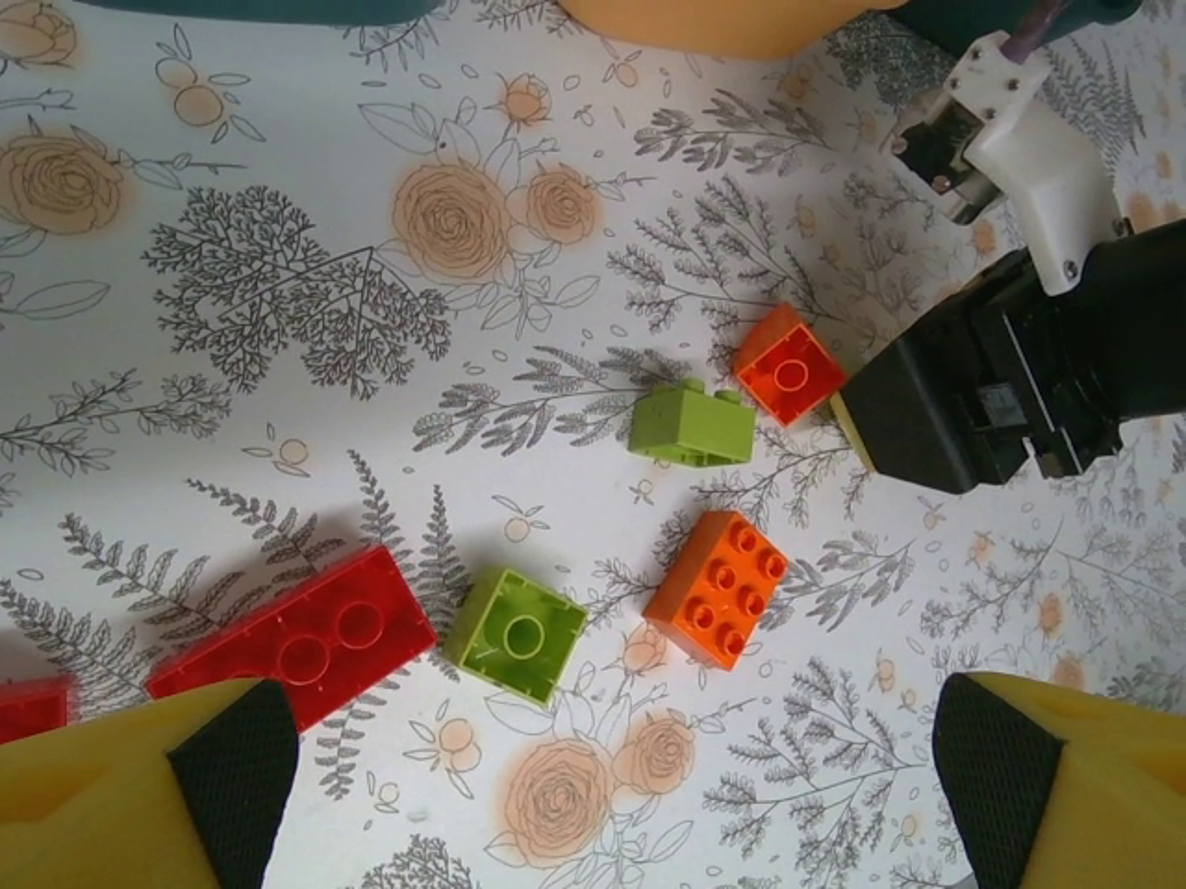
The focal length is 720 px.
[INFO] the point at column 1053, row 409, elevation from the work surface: 10.5 centimeters
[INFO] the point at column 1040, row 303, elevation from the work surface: 10.4 centimeters
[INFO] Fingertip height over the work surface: 14.1 centimeters
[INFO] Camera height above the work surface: 22.5 centimeters
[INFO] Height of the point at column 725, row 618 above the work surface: 1.9 centimeters
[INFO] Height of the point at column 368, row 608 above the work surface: 2.1 centimeters
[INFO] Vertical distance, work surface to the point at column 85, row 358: 0.0 centimeters
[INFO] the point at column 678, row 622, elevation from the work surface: 1.9 centimeters
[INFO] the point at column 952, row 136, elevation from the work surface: 9.1 centimeters
